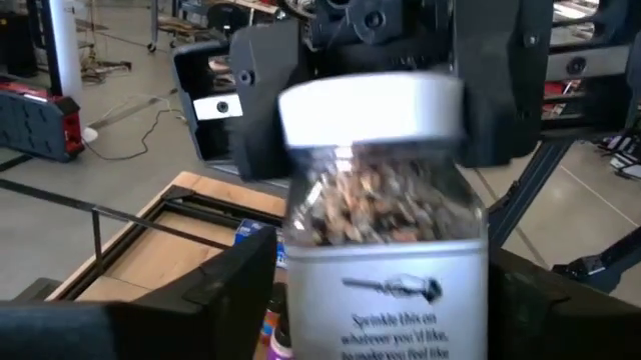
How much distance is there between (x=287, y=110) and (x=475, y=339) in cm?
6.7

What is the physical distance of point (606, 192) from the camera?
13.499 ft

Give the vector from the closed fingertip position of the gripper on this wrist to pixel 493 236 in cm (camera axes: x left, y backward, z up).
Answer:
(-35.8, -58.6, -9.7)

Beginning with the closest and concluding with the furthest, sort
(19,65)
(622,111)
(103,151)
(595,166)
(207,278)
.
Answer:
(207,278), (622,111), (103,151), (19,65), (595,166)

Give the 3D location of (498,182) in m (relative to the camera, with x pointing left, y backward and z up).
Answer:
(-1.978, -3.632, 0.003)

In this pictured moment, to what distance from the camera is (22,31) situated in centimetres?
302.4

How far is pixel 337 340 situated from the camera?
7.3cm

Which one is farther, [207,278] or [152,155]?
[152,155]

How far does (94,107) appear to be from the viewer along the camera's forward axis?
300.8 cm

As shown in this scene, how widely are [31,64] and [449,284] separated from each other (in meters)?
4.391

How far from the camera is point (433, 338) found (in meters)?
0.070

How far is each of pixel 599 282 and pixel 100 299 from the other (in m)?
0.946

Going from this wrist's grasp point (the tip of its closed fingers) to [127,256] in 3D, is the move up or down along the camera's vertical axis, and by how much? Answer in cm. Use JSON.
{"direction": "down", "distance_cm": 12.3}

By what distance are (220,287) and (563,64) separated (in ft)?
0.447

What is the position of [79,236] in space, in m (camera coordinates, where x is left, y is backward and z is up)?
(1.292, -1.707, -0.286)

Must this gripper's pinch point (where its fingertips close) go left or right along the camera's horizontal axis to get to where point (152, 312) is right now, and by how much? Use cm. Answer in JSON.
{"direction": "left", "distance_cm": 3.3}

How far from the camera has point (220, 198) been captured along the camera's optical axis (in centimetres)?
83.8

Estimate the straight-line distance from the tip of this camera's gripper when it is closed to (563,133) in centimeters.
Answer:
9.5

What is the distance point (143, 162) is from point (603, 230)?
4.242 metres

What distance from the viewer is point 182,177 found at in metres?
0.880

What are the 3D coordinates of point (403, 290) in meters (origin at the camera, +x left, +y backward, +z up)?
(-0.017, -0.070, -0.023)

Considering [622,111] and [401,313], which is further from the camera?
[622,111]

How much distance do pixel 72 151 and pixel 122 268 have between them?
7.119 ft

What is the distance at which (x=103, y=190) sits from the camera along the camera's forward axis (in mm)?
2066

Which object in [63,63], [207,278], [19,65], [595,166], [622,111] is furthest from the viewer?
[595,166]

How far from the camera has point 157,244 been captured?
26.11 inches

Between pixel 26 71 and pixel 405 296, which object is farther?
pixel 26 71
